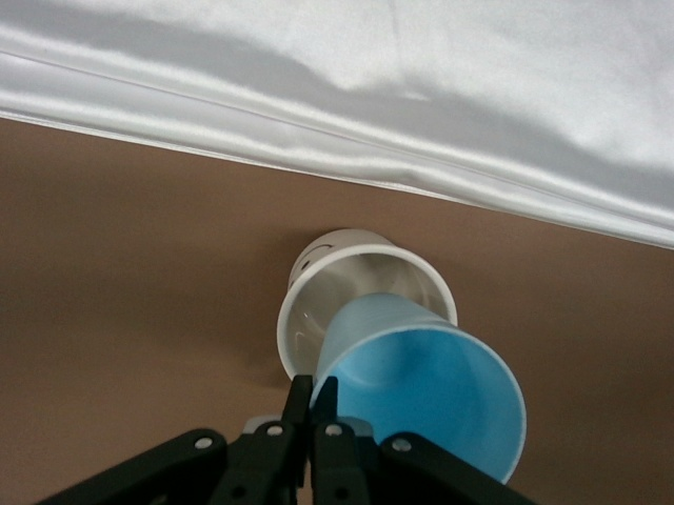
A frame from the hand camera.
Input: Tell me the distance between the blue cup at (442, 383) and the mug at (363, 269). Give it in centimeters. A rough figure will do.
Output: Approx. 11 centimeters
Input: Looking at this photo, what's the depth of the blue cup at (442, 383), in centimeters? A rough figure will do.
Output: Approx. 20 centimeters
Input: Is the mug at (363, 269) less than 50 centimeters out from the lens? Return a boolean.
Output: True
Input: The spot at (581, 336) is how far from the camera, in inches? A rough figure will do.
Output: Approx. 12 inches
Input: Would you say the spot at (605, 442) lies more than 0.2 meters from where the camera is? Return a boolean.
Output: True
